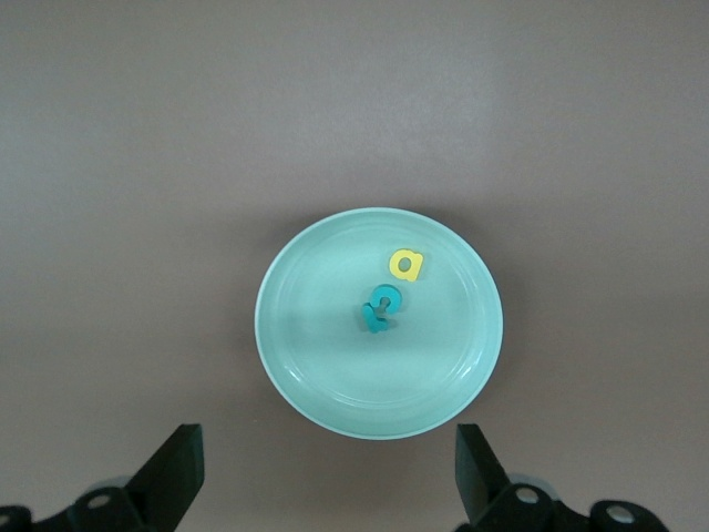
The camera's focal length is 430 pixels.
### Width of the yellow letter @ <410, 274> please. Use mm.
The true width of the yellow letter @ <410, 274> is 24 millimetres.

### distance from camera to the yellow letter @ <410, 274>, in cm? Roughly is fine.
Relative to the camera, the yellow letter @ <410, 274> sits at a depth of 35 centimetres.

